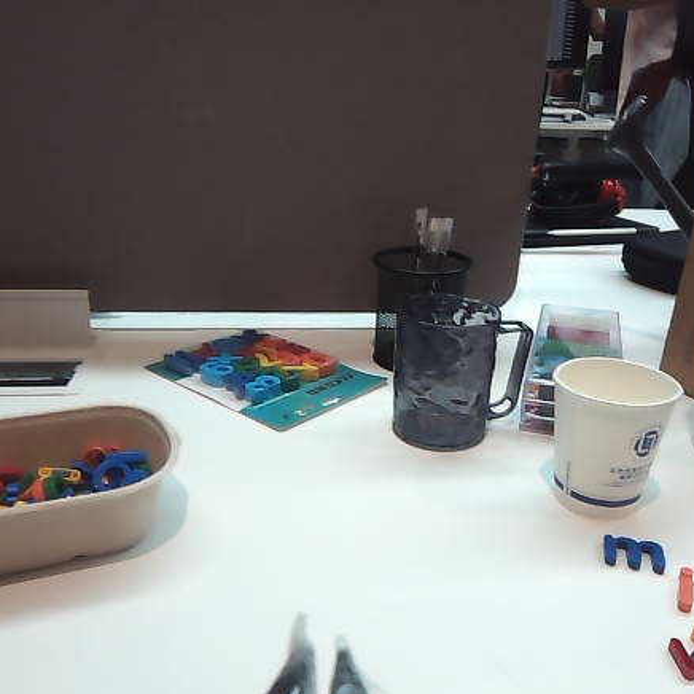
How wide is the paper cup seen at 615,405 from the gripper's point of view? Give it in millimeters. roughly 61 millimeters
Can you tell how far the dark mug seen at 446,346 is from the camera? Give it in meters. roughly 0.495 meters
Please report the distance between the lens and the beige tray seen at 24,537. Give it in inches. roughly 14.5 inches
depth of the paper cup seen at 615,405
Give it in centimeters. roughly 41.5 centimeters
